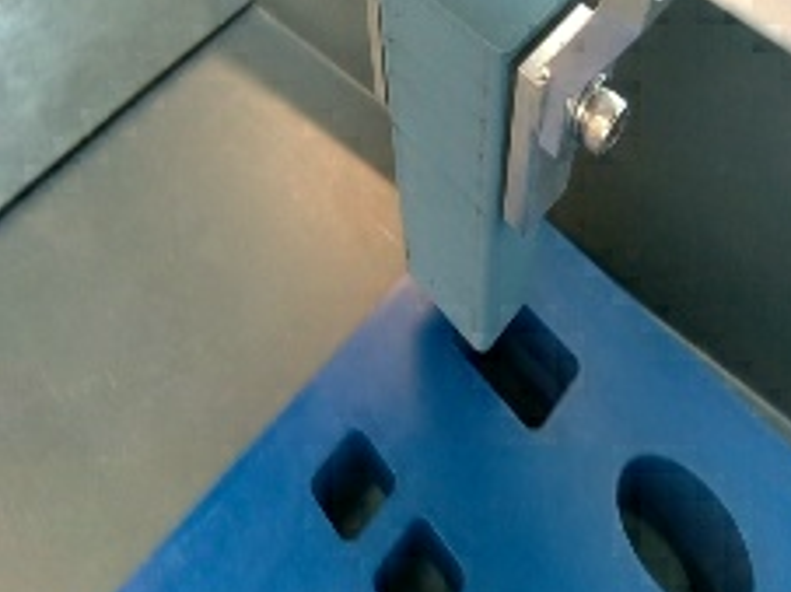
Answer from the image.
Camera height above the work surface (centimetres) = 23.4
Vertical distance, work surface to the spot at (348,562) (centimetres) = 4.9
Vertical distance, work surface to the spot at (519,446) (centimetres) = 4.9
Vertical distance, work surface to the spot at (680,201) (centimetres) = 4.3
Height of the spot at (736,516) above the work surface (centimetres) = 5.0
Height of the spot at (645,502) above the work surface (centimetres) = 1.8
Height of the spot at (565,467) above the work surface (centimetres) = 4.9
